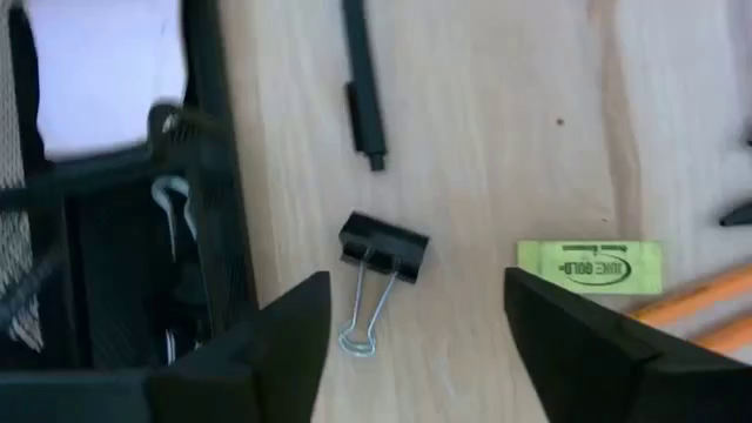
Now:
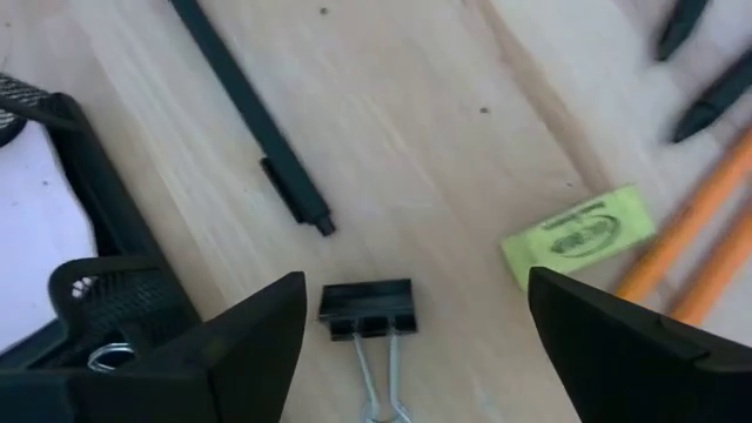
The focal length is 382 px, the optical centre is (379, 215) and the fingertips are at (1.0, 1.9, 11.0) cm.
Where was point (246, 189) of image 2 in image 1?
[322, 106]
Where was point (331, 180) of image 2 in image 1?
[399, 127]
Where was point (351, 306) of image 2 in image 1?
[370, 236]
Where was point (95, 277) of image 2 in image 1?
[180, 121]
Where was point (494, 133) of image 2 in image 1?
[559, 145]
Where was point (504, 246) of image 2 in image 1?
[520, 247]
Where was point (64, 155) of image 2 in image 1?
[186, 9]
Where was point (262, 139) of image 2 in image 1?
[355, 66]
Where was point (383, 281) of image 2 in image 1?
[405, 229]
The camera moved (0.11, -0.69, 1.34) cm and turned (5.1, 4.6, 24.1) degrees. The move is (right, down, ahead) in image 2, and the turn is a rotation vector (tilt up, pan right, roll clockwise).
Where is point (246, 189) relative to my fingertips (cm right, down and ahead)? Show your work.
Match in image 1: (322, 106)
Lens distortion: small
Without the rotation = (322, 106) rotated by (-5.1, -4.6, -24.1) degrees = (260, 178)
Shift in x = 260 - 246 = 14 px
Pixels from centre = 260 - 379 = -119 px
Depth = (focal length × move right - pixels from centre × move ahead) / shift = (382 × 0.11 - (-119) × 1.34) / 14 = (42.02 - (-159.46)) / 14 = 201.48 / 14 = 14.4 cm
Right of the camera = (x - centre x) × depth / focal length = (246 - 379) × 14.4 / 382 = -5.0 cm
Down from the camera = (y - centre y) × depth / focal length = (189 - 215) × 14.4 / 382 = -1.0 cm
Offset = (right, down, depth) - fingertips = (-5.0, -1.0, 14.4) - (1.0, 1.9, 11.0) = (-6.0, -2.9, 3.4) cm
Between the fingers? no
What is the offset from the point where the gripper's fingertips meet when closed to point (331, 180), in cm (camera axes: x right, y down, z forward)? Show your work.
Match in image 1: (399, 127)
Lens distortion: small
Without the rotation = (399, 127) rotated by (-5.1, -4.6, -24.1) degrees = (339, 167)
Shift in y = 167 - 180 = -13 px
Pixels from centre = 167 - 215 = -48 px
Depth = (focal length × move down - pixels from centre × move ahead) / shift = (382 × (-0.69) - (-48) × 1.34) / (-13) = (-263.58 - (-64.32)) / (-13) = -199.26 / (-13) = 15.3 cm
Right of the camera = (x - centre x) × depth / focal length = (331 - 379) × 15.3 / 382 = -1.9 cm
Down from the camera = (y - centre y) × depth / focal length = (180 - 215) × 15.3 / 382 = -1.4 cm
Offset = (right, down, depth) - fingertips = (-1.9, -1.4, 15.3) - (1.0, 1.9, 11.0) = (-2.9, -3.3, 4.3) cm
Between the fingers? no
